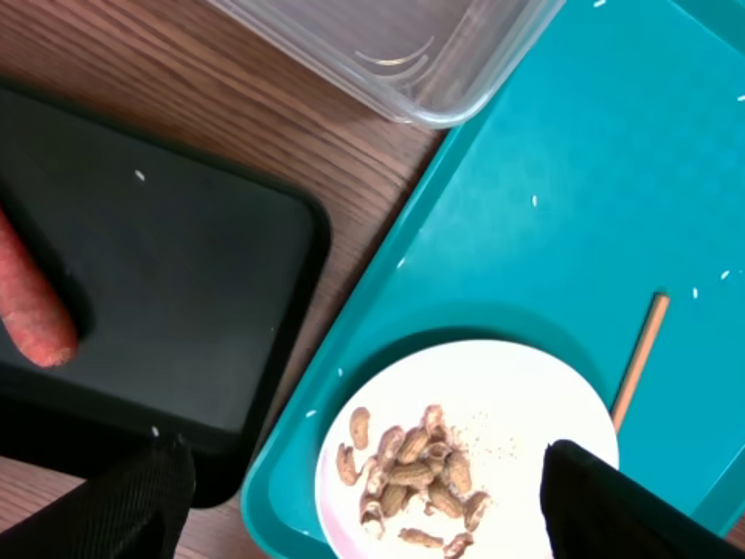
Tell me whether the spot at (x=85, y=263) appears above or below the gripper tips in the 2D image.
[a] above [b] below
a
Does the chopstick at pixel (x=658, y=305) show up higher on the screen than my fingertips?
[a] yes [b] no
a
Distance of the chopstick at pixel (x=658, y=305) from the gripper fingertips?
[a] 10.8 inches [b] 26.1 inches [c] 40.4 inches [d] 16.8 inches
a
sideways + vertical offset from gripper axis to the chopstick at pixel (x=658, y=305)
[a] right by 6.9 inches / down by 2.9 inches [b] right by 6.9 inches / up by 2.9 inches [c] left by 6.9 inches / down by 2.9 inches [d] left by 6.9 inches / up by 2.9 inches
a
